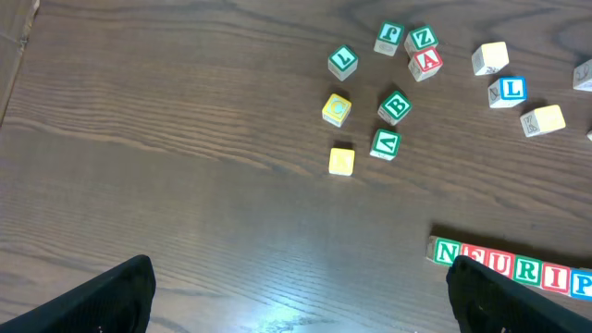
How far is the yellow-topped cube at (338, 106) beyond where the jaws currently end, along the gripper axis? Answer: 0.322 meters.
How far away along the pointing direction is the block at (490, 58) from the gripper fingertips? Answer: 0.337 meters.
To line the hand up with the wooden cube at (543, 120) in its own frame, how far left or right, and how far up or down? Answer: Right: 0.304 meters / down: 0.039 meters.
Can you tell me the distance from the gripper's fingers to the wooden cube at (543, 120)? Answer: 0.419 meters.
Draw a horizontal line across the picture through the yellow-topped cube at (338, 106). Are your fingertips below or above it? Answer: Below.
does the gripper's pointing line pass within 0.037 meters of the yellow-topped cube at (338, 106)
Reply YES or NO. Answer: NO.
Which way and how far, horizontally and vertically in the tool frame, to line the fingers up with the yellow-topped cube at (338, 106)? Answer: Right: 0.053 meters / down: 0.032 meters.
